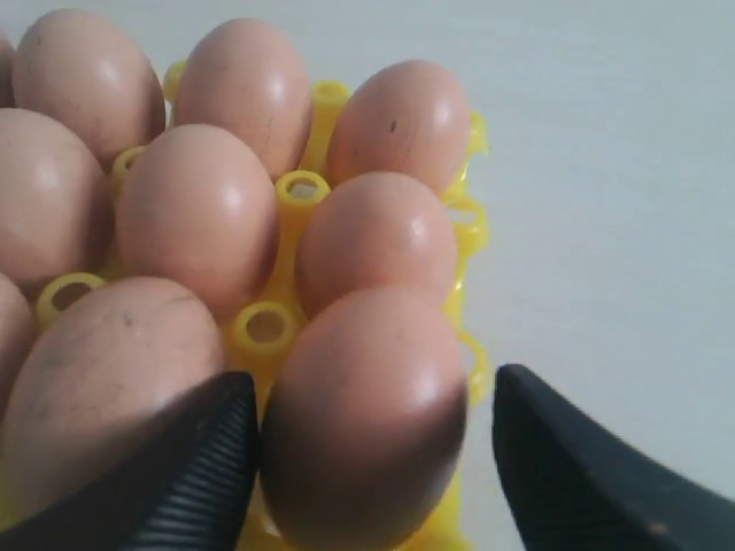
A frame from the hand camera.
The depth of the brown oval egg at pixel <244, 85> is 0.159 m.
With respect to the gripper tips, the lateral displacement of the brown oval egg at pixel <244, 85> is 0.035 m left.
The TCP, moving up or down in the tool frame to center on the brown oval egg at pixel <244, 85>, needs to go 0.062 m up.
